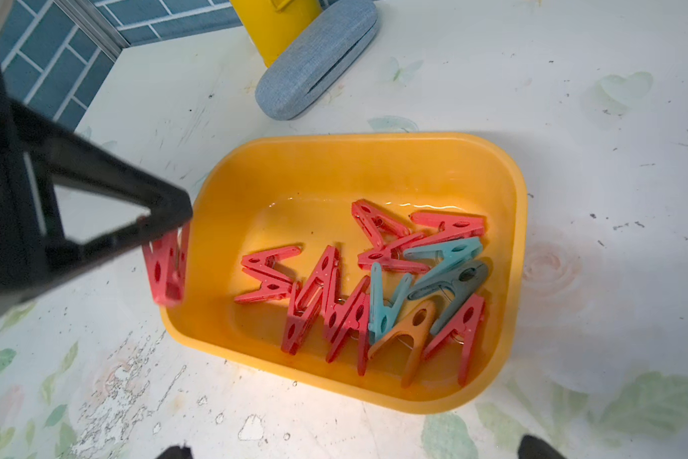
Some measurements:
<question>One statement says the light teal clothespin located at 457,251 is right of the image centre; another says it is left. Which should be accepted, the second or the first?</question>
<answer>the first</answer>
<question>If the hand sits mid-frame, which side of it, left or right, has less room to spare because of the light teal clothespin located at 457,251?</question>
<answer>right</answer>
